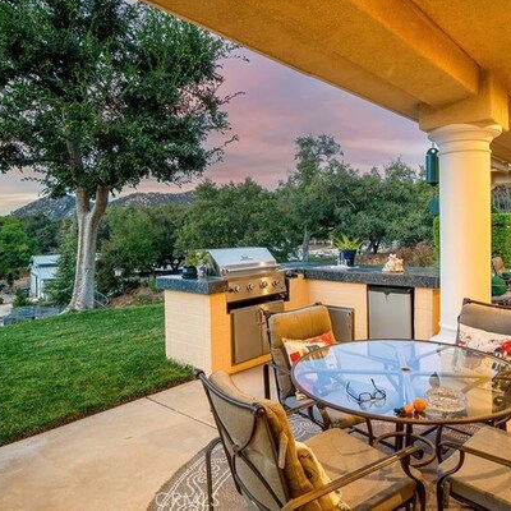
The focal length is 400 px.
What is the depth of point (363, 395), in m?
1.99
